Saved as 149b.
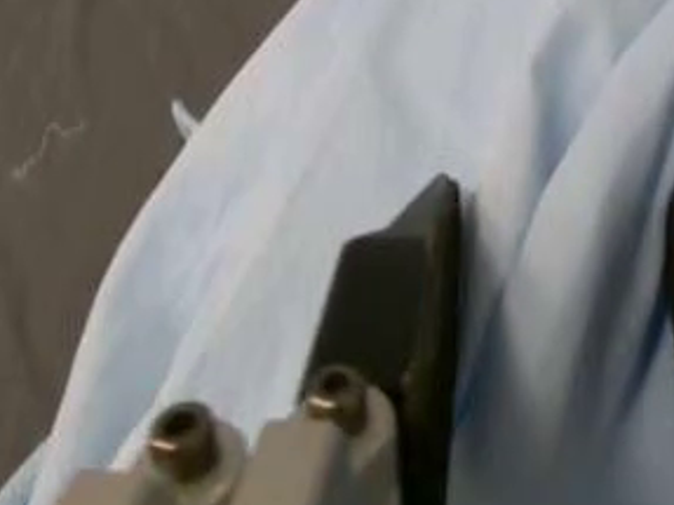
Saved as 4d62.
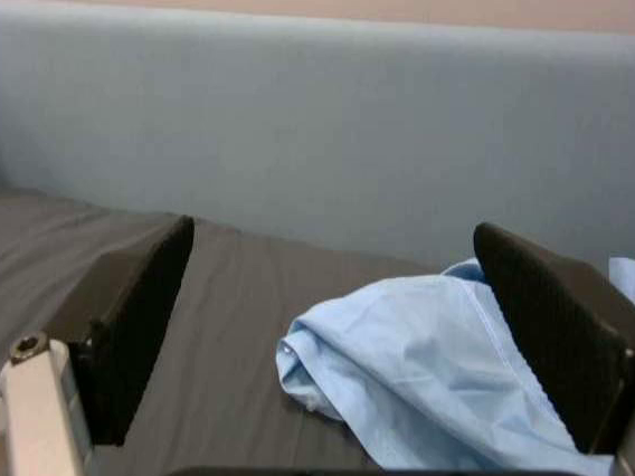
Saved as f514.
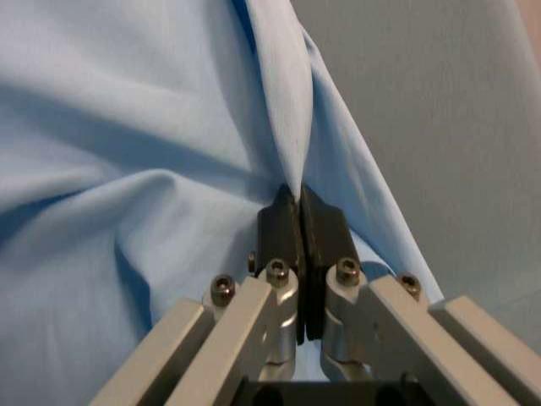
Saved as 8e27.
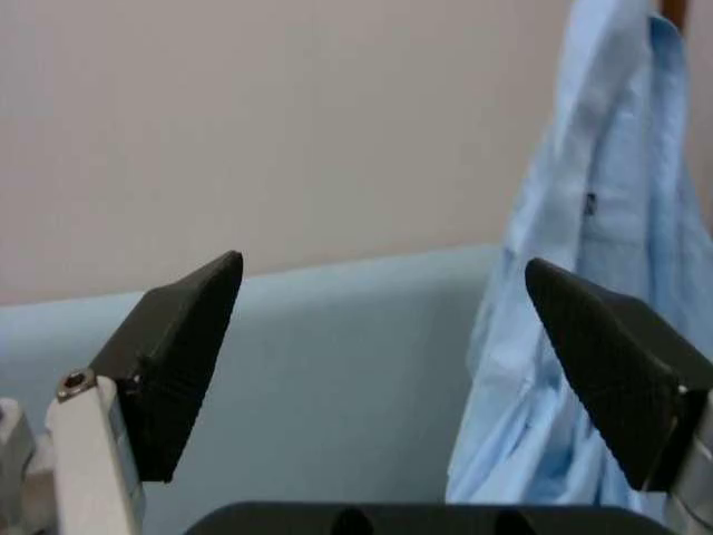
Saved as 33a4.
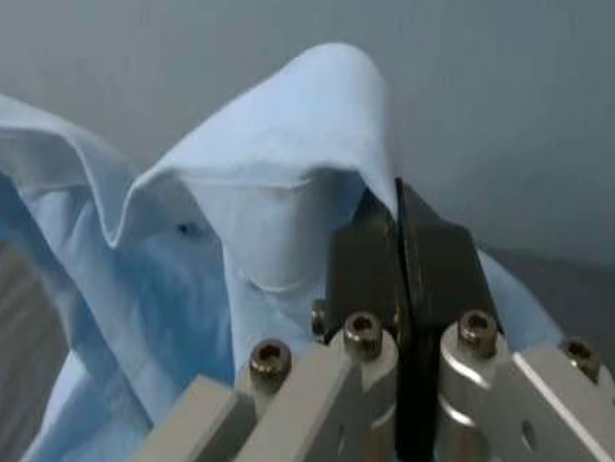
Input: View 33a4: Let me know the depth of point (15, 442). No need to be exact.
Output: About 60 cm.
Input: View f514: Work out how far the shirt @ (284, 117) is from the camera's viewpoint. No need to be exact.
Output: About 13 cm.
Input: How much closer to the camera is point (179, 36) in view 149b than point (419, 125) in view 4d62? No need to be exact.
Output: 40 cm.
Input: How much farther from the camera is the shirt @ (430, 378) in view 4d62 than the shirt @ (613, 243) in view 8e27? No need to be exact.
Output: 7 cm.
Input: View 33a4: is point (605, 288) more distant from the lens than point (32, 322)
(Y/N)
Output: N.
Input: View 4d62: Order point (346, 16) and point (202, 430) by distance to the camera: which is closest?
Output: Point (202, 430).
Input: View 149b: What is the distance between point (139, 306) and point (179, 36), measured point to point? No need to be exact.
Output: About 19 cm.
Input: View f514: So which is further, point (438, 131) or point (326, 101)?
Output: Point (438, 131).
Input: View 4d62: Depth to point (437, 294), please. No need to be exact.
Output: About 46 cm.
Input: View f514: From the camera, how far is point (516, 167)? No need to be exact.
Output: About 42 cm.
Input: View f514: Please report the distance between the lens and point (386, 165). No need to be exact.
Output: About 46 cm.
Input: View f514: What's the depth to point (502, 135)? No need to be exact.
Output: About 41 cm.
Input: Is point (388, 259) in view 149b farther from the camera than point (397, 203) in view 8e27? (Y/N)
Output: N.
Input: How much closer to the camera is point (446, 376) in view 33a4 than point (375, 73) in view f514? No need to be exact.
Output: 34 cm.
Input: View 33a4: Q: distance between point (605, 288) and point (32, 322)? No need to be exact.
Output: About 76 cm.
